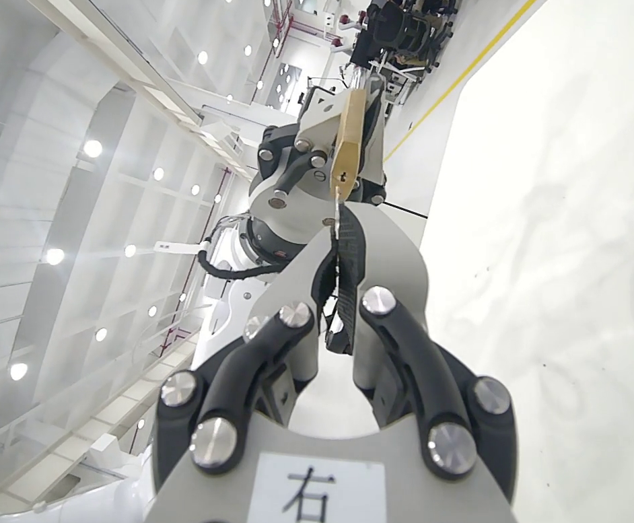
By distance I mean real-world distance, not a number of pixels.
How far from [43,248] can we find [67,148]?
1.12 metres

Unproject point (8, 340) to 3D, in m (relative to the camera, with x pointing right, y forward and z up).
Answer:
(-3.285, 3.302, -0.865)

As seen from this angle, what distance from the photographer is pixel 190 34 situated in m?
4.14

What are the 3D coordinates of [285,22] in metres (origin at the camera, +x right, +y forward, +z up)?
(-0.610, 5.847, 4.769)

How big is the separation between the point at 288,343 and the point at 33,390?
17.552 feet

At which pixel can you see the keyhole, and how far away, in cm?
[342, 179], 15.5 cm

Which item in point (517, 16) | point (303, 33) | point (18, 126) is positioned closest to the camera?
point (517, 16)

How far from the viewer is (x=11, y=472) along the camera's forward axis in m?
3.84

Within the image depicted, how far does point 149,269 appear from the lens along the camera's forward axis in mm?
5408

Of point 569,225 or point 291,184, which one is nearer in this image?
point 291,184

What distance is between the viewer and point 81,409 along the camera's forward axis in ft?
15.70

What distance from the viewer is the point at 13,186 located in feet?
9.19

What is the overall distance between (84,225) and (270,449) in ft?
15.63

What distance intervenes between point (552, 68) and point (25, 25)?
393.4 centimetres

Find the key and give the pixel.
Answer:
(336, 211)

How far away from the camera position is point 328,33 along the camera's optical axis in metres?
5.83

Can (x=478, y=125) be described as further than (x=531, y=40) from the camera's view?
Yes

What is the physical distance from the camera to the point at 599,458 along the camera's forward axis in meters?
0.18

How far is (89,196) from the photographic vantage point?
376.1 centimetres
